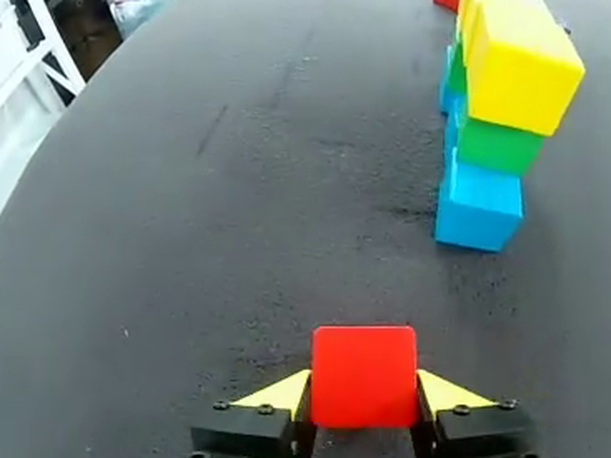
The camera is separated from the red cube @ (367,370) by 9.4 cm.
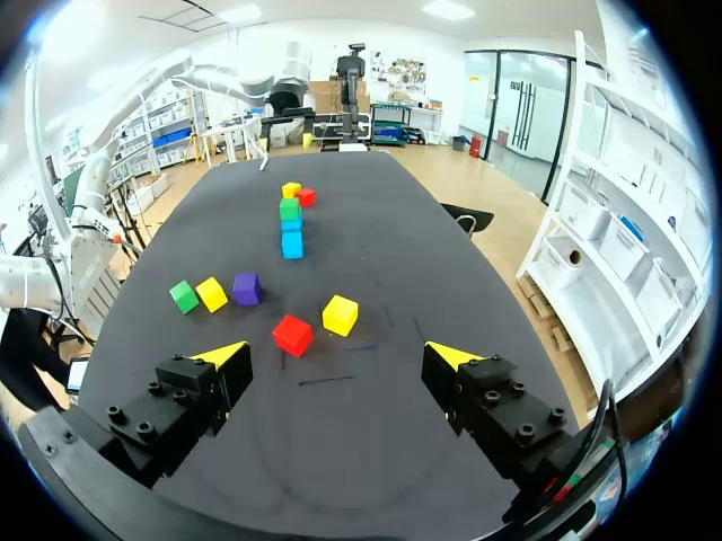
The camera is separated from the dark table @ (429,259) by 36.8 cm.
